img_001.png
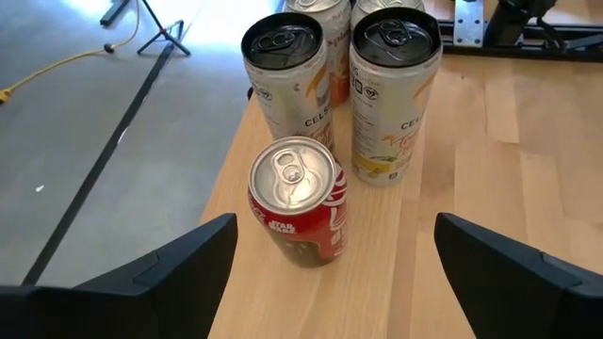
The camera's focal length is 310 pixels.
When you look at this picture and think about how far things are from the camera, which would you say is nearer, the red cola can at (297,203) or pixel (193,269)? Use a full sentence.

Of the red cola can at (297,203) and pixel (193,269), the one in front from the camera's view is pixel (193,269).

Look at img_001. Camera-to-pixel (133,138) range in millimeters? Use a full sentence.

Pixel (133,138) sits 1712 millimeters from the camera.

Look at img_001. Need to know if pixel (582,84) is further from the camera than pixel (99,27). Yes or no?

No.

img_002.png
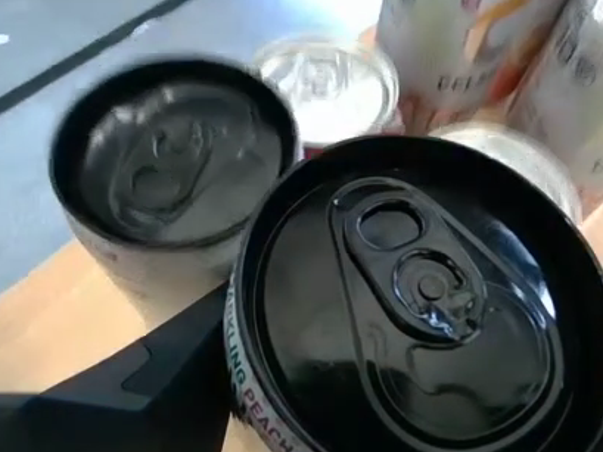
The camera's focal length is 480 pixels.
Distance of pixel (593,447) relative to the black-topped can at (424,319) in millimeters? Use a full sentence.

As the crow flies, the black-topped can at (424,319) to pixel (593,447) is 27 millimeters.

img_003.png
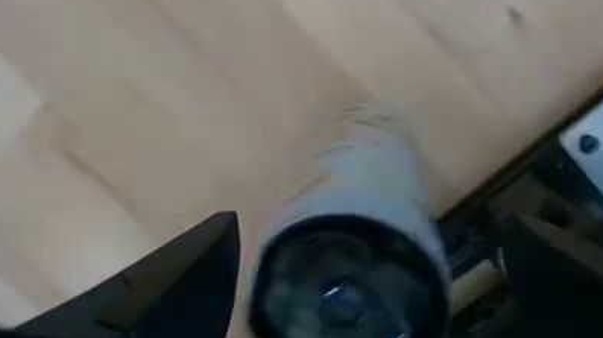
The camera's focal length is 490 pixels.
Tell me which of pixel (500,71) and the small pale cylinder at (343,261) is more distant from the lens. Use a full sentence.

Of pixel (500,71) and the small pale cylinder at (343,261), the more remote from the camera is pixel (500,71).

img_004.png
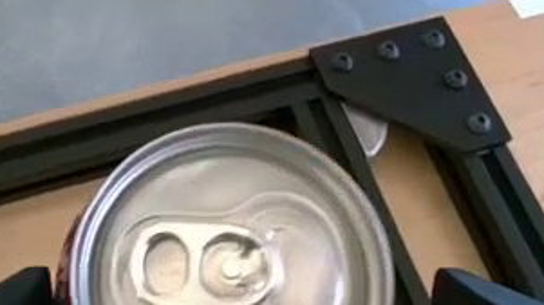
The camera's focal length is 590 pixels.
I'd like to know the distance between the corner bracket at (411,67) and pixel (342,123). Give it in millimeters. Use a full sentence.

The direct distance between the corner bracket at (411,67) and pixel (342,123) works out to 37 millimeters.

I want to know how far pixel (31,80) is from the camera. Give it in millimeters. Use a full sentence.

Looking through the camera, pixel (31,80) is about 1196 millimeters away.

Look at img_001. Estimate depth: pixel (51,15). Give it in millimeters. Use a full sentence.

Pixel (51,15) appears at a camera distance of 2450 millimeters.

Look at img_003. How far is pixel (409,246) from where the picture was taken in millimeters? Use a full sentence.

Along the camera's viewing axis, pixel (409,246) is 127 millimeters out.

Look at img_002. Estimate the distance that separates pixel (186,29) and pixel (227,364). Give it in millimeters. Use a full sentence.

The Euclidean distance from pixel (186,29) to pixel (227,364) measures 1900 millimeters.

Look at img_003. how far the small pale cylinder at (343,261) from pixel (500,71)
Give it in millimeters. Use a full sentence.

The small pale cylinder at (343,261) and pixel (500,71) are 174 millimeters apart.

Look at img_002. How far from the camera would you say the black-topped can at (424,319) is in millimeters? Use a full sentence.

Looking through the camera, the black-topped can at (424,319) is about 75 millimeters away.

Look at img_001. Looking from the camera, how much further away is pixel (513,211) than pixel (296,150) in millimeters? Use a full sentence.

Pixel (513,211) is more remote from the camera than pixel (296,150) by 227 millimeters.

